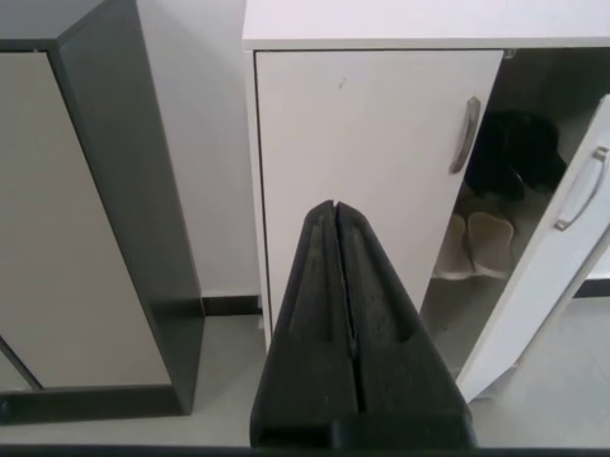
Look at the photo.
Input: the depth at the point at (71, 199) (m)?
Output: Roughly 0.479 metres from the viewpoint.
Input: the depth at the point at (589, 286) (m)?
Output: Roughly 1.071 metres from the viewpoint.
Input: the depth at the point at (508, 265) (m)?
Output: Roughly 0.692 metres from the viewpoint.
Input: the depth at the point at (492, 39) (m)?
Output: Roughly 0.394 metres from the viewpoint.
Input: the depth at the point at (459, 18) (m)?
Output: Roughly 0.430 metres from the viewpoint.
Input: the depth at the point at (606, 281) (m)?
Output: Roughly 1.072 metres from the viewpoint.
